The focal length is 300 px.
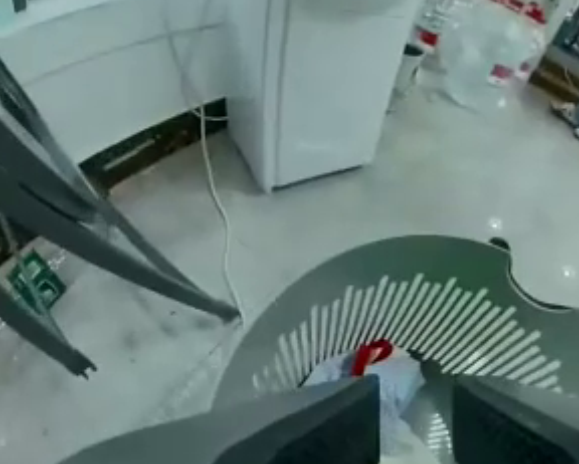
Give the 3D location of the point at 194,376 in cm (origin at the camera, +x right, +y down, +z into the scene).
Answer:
(-16.3, 22.6, 48.8)

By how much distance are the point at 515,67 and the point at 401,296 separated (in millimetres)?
1249

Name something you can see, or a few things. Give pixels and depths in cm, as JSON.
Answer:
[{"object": "basket", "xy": [425, 268], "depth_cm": 29.5}]

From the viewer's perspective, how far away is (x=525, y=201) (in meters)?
0.76

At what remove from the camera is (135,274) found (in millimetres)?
309

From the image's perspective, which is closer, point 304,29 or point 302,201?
point 304,29

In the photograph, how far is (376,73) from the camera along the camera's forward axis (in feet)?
1.83

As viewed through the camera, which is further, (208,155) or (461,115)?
(461,115)

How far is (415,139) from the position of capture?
2.976 feet

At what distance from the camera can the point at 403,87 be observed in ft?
3.05

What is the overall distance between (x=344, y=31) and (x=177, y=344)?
0.59 meters

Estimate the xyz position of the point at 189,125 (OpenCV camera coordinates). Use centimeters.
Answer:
(-25.7, -25.9, 77.8)

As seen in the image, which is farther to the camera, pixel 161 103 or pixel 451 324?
pixel 161 103

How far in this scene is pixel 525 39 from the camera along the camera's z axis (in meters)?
0.84

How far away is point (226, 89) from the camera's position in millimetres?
749

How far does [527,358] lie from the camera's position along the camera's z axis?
0.25m

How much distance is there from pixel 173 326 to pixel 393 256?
1.365 feet

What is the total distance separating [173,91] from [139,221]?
29.3 cm
